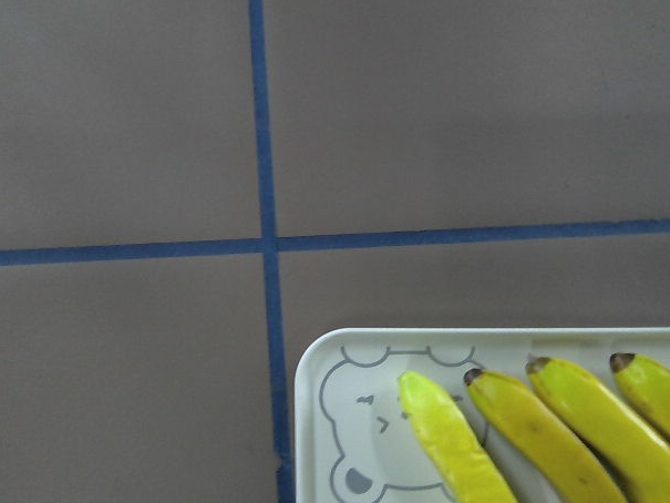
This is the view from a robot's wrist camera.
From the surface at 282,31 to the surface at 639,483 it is 363 millimetres.
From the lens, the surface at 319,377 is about 323 millimetres away.
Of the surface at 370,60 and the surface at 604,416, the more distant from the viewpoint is the surface at 370,60.
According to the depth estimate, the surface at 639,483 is 289 millimetres from the camera.
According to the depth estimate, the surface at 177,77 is 356 millimetres from the camera.
